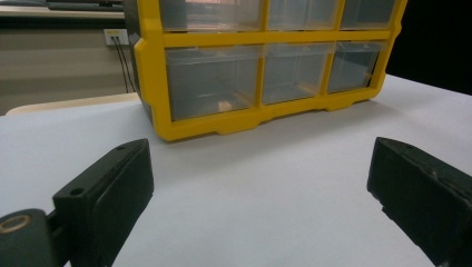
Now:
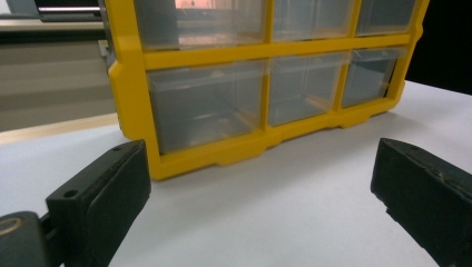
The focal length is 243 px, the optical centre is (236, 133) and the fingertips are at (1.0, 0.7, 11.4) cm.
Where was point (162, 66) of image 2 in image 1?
[177, 45]
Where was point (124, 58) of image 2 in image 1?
[148, 36]
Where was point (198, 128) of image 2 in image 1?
[203, 102]
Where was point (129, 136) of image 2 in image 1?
[148, 101]
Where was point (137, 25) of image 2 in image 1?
[159, 10]
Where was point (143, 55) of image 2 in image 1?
[162, 34]
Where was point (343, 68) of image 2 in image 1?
[329, 57]
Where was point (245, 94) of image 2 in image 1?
[243, 76]
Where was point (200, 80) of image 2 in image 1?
[207, 58]
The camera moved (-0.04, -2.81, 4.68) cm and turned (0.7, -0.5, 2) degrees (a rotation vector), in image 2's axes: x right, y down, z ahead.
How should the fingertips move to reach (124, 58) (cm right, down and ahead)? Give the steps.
In image 1: (148, 36)
Lens distortion: small
Without the rotation = (148, 36) rotated by (-0.7, 0.5, -2) degrees = (148, 43)
Shift in x = 148 - 124 = 24 px
Pixels from centre = 148 - 236 = -88 px
Depth = (focal length * move right - pixels from centre * move ahead) / shift = (243 * (-0.04) - (-88) * 4.68) / 24 = (-9.72 - (-411.84)) / 24 = 402.12 / 24 = 16.8 cm
Right of the camera = (x - centre x) * depth / focal length = (124 - 236) * 16.8 / 243 = -7.7 cm
Down from the camera = (y - centre y) * depth / focal length = (58 - 133) * 16.8 / 243 = -5.2 cm
Offset = (right, down, depth) - fingertips = (-7.7, -5.2, 16.8) - (1.0, 0.7, 11.4) = (-8.7, -5.9, 5.4) cm
Between the fingers? no
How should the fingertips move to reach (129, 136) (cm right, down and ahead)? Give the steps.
In image 1: (148, 101)
Lens distortion: small
Without the rotation = (148, 101) rotated by (-0.7, 0.5, -2) degrees = (150, 107)
Shift in y = 107 - 136 = -29 px
Pixels from centre = 107 - 133 = -26 px
Depth = (focal length * move down - pixels from centre * move ahead) / shift = (243 * (-2.81) - (-26) * 4.68) / (-29) = (-682.83 - (-121.68)) / (-29) = -561.15 / (-29) = 19.3 cm
Right of the camera = (x - centre x) * depth / focal length = (129 - 236) * 19.3 / 243 = -8.5 cm
Down from the camera = (y - centre y) * depth / focal length = (136 - 133) * 19.3 / 243 = 0.2 cm
Offset = (right, down, depth) - fingertips = (-8.5, 0.2, 19.3) - (1.0, 0.7, 11.4) = (-9.5, -0.5, 7.9) cm
Between the fingers? no
